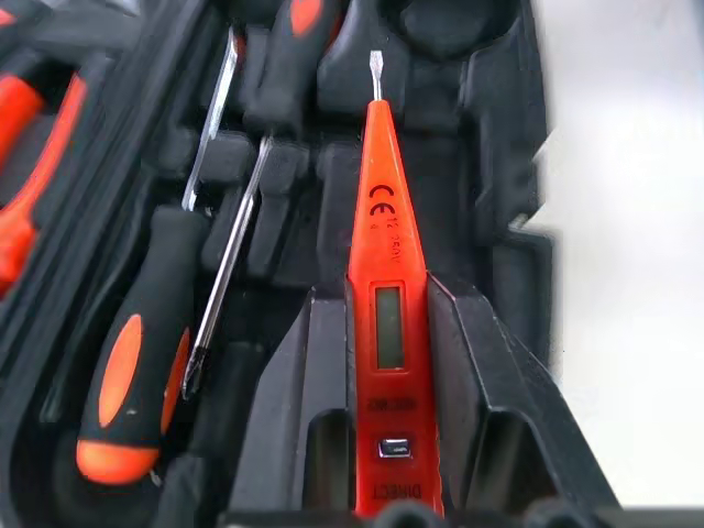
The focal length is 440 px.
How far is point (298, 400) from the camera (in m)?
0.061
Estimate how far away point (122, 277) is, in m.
0.138
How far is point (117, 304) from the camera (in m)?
0.137
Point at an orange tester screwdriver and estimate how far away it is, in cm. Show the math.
Pixel: (385, 298)
Edge pixels: (350, 284), (426, 282)
Span in the image = √((426 - 350)² + (284 - 282)²) = 76 px
Real span ≈ 1.6 cm
Depth = focal length · real span / span in the image = 440 · 1.6 / 76 = 9.3 cm
